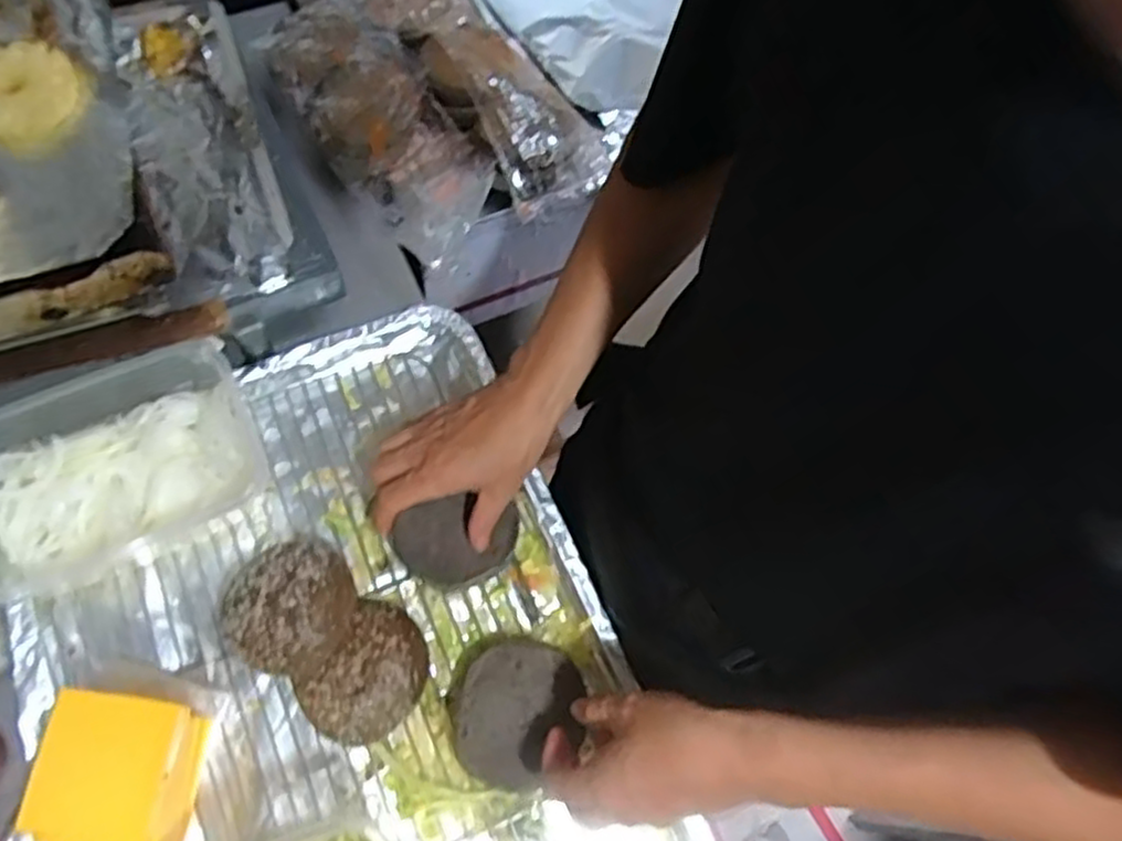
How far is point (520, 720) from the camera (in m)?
0.53
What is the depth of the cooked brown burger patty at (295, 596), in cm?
54.0
